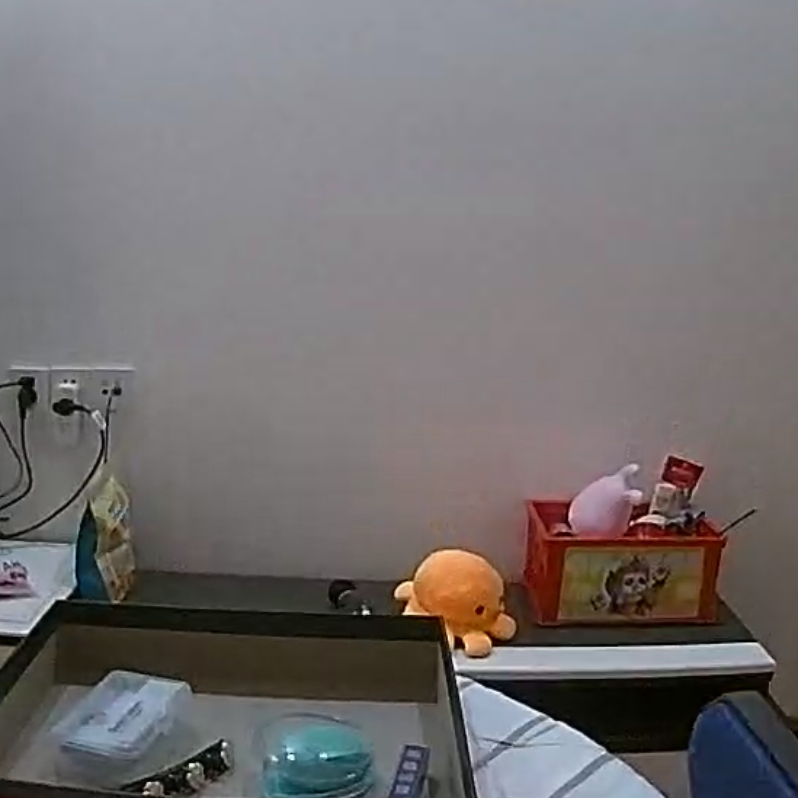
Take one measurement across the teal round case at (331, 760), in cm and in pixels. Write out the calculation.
Physical span ≈ 6.3 cm
Edges: (263, 760), (374, 760)
Apparent span = 374 − 263 = 111 px
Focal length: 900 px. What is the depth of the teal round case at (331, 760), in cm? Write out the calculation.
Distance = focal length × physical span / apparent span = 900 × 6.3 / 111 = 51.1 cm
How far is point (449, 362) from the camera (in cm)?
159.4
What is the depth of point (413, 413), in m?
1.616
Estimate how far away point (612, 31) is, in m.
1.449
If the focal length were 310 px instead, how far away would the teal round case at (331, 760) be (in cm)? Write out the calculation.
Distance = focal length × physical span / apparent span = 310 × 6.3 / 111 = 17.6 cm
